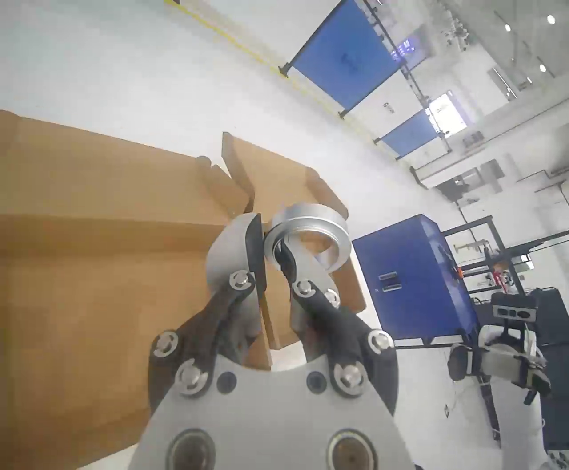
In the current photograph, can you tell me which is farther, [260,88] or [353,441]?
[260,88]

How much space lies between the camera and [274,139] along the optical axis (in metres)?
2.087

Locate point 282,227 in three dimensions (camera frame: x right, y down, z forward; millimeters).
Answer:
(4, -4, 123)

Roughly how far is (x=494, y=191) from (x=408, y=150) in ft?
9.945

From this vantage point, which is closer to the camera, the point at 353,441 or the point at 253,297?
the point at 353,441

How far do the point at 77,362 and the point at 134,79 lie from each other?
171.6 centimetres

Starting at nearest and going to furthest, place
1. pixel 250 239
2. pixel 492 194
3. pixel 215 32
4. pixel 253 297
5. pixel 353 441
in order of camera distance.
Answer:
pixel 353 441 < pixel 253 297 < pixel 250 239 < pixel 215 32 < pixel 492 194

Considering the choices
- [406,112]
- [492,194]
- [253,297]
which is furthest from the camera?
[492,194]

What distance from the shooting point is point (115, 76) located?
1.210 m

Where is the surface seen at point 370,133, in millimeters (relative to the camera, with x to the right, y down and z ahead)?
(1912, -2026, 4206)

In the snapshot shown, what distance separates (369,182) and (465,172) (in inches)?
176.34

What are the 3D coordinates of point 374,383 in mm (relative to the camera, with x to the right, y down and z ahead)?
(29, 44, 60)

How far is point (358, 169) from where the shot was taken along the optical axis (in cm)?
331.4

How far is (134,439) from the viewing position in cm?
18.3

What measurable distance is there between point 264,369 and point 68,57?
5.969ft

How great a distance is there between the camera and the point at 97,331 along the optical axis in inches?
9.67

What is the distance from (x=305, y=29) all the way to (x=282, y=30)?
0.276m

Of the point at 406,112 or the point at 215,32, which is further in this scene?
the point at 406,112

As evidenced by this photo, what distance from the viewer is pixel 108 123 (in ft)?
3.561

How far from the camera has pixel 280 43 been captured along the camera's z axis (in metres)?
2.592

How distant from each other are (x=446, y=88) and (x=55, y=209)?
765.8 cm

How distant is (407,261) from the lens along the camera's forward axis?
116.5 centimetres

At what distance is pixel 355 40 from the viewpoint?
8.276 ft
